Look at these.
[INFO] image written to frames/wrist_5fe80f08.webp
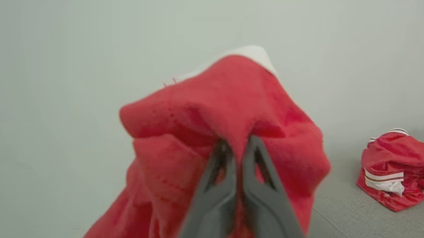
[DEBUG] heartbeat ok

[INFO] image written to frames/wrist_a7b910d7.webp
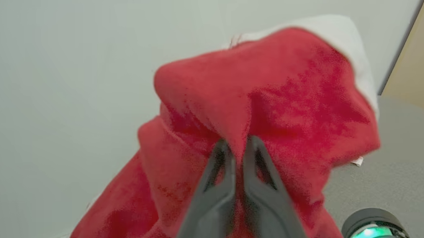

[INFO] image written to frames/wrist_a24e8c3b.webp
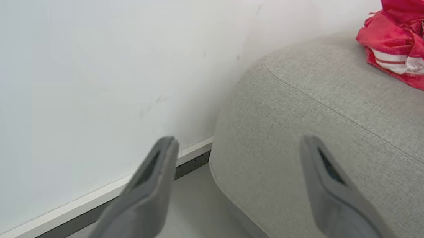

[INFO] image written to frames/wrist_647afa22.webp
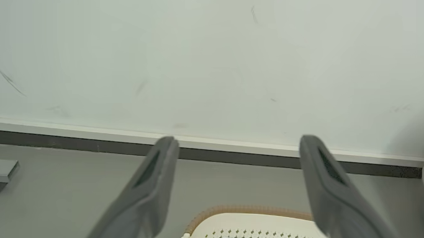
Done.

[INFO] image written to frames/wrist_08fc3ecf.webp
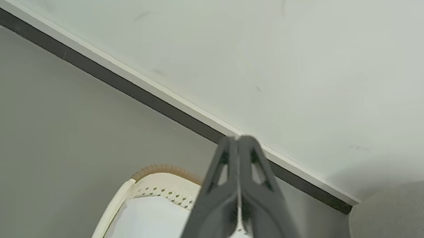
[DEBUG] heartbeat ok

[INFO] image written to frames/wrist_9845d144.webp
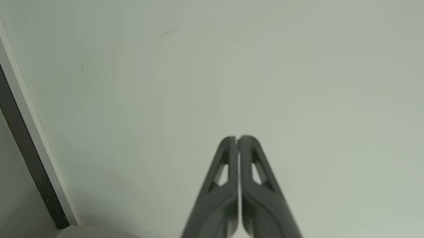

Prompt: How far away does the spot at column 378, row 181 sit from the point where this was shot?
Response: 0.697 m

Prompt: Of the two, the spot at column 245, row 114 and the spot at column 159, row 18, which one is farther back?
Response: The spot at column 245, row 114

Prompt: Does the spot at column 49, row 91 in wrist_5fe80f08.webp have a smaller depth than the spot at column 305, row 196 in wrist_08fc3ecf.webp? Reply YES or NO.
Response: YES

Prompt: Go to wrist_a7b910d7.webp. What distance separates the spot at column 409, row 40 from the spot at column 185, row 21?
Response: 1.081 m

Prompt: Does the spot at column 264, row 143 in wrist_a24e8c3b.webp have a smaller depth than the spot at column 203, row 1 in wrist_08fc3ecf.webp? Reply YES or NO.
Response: YES

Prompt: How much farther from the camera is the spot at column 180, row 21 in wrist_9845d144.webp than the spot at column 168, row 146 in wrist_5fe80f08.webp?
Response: 0.440 m

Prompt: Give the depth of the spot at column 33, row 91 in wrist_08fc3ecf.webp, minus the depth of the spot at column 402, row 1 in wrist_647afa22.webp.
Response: 0.086 m

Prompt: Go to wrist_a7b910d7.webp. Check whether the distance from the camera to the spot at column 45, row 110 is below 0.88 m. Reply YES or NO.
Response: YES

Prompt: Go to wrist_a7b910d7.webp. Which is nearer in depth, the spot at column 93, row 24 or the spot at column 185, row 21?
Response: The spot at column 93, row 24

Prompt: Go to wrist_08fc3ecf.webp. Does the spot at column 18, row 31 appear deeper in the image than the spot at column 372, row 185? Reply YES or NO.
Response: NO

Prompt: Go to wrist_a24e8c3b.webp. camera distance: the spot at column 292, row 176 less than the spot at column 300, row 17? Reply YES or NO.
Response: YES

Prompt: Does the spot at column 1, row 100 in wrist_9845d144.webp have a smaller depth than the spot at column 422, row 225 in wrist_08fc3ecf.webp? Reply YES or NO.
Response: NO

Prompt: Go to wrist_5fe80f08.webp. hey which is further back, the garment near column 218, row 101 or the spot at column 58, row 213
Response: The spot at column 58, row 213

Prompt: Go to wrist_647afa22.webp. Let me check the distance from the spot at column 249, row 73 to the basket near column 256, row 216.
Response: 0.288 m

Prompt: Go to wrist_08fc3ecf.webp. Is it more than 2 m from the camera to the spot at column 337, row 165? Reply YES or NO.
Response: NO

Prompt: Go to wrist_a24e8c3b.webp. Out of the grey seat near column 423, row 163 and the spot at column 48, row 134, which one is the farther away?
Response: The spot at column 48, row 134

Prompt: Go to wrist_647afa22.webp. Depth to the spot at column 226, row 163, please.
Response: 0.772 m

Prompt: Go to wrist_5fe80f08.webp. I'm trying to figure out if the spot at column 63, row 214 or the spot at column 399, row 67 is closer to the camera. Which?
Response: The spot at column 63, row 214

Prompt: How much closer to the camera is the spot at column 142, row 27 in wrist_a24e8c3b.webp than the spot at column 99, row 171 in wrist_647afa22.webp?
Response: 0.291 m

